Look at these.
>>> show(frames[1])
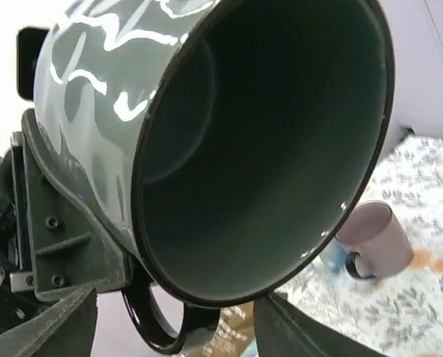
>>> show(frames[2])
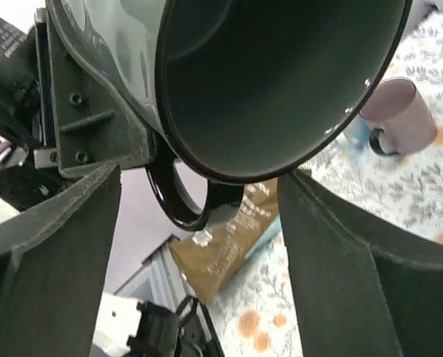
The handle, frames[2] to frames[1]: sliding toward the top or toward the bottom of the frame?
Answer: toward the bottom
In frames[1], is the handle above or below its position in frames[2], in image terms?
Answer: below
